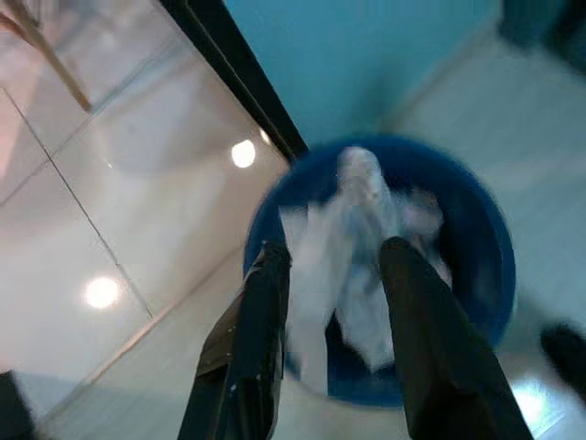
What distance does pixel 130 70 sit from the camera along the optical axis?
0.891 m

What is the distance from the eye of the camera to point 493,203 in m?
0.377

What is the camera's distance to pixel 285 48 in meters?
0.377

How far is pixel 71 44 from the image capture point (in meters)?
0.946

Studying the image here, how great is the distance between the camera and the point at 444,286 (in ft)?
0.268

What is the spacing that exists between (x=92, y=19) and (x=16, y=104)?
28.8 cm

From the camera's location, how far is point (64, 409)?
73.8 cm

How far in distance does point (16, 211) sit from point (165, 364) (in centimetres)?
52.8

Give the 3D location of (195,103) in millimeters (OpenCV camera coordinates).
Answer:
(-228, -257, 841)

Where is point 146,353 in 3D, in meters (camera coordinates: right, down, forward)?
(-0.297, 0.267, 0.732)

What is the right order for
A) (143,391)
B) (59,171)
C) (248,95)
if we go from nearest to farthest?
(248,95)
(143,391)
(59,171)

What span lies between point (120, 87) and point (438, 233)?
79.3cm

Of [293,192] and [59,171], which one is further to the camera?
[59,171]

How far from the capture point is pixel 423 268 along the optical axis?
0.286 ft

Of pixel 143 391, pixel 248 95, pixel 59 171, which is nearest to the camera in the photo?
pixel 248 95

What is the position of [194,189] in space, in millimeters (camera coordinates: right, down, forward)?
(-220, -60, 804)

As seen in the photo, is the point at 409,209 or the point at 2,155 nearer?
the point at 409,209

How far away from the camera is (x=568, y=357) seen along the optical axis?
0.550 metres

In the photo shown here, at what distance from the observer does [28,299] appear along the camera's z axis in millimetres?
823

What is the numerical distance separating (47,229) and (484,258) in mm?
894

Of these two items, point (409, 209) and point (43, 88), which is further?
point (43, 88)

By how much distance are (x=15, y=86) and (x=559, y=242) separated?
4.118 ft

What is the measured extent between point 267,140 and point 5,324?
70.4 cm
